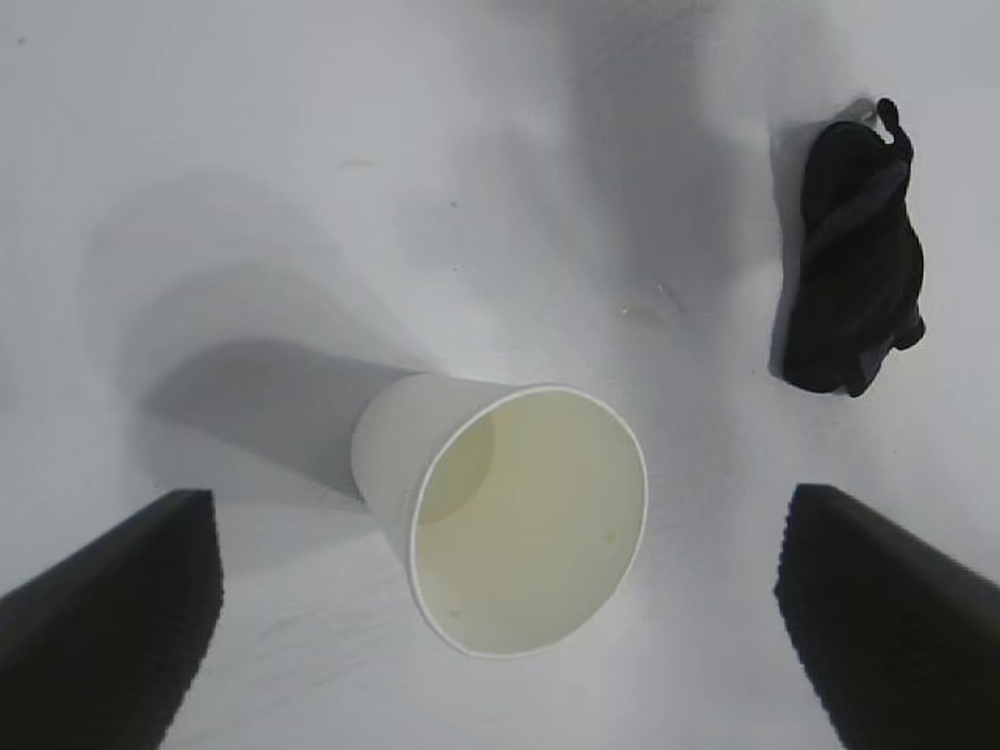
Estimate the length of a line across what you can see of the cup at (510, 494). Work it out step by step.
Physical size: about 7.1 cm
Edges: (395, 551), (634, 434)
Size in the image = sqrt((634 - 395)^2 + (551 - 434)^2) = 266 px
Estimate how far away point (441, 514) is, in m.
0.271
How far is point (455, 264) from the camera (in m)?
0.263
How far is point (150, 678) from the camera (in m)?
0.102
